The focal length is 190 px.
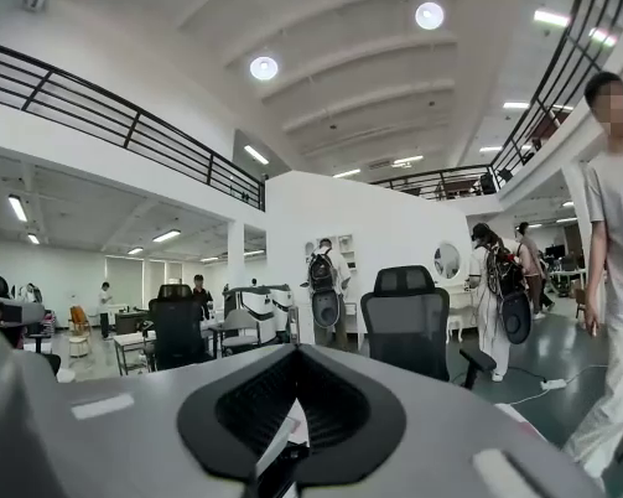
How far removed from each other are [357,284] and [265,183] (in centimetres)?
329.0

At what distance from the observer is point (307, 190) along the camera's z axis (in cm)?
397.9

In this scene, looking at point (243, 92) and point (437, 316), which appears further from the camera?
point (243, 92)

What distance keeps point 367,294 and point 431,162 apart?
842.0 centimetres

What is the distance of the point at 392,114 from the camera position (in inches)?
212.55

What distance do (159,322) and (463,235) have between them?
173.75 inches

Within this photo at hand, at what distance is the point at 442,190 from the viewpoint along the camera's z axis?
14.617ft

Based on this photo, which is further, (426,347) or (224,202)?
(224,202)

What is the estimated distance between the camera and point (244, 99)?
4333 mm

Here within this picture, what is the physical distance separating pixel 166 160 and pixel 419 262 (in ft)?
14.87

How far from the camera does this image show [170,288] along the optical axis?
156.5 centimetres

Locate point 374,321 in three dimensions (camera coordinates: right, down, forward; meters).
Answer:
(0.383, 0.431, 1.054)

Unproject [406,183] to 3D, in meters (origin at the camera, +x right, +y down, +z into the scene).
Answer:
(2.745, -1.878, 4.996)

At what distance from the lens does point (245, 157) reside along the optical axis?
5.78 metres

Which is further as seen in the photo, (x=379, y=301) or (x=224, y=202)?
(x=224, y=202)

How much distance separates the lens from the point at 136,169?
5.924 feet

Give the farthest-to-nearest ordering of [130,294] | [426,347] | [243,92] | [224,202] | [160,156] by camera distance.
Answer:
[130,294] > [243,92] > [224,202] > [160,156] > [426,347]

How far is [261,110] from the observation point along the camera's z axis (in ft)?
16.52

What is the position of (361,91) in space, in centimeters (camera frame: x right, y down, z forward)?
(153.8, -473.8, 465.8)

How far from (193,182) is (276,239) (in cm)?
201.5

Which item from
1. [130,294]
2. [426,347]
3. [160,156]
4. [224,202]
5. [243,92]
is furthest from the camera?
[130,294]

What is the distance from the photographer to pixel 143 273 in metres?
5.54

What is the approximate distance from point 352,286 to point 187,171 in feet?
11.78
